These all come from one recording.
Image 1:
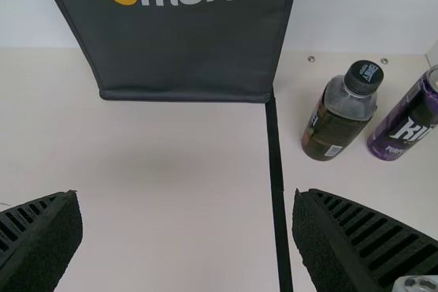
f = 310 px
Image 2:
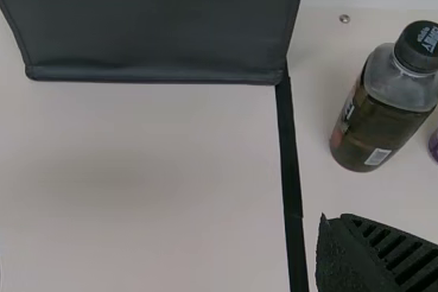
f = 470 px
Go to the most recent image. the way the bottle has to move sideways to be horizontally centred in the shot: left.
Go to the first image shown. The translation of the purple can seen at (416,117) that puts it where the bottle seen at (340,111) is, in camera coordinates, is 105 mm left, 4 mm up and 13 mm back.
